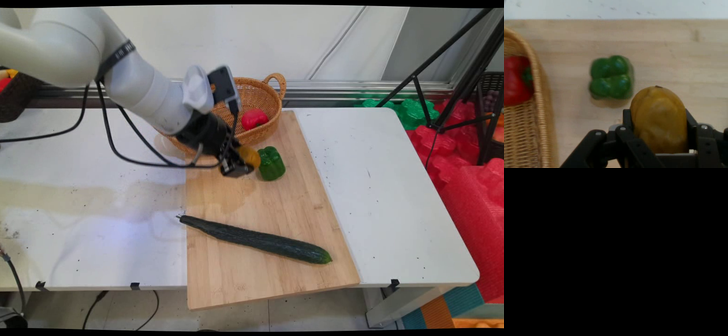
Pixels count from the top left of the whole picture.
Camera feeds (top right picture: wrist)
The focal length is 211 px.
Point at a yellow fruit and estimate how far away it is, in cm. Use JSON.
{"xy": [659, 118], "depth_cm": 14.5}
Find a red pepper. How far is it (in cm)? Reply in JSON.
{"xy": [516, 85], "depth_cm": 30.9}
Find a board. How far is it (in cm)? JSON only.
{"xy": [679, 52], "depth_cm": 36.4}
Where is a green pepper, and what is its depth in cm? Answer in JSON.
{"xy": [610, 77], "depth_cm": 29.3}
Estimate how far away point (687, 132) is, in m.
0.15
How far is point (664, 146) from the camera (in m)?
0.14
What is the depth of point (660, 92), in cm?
15.8
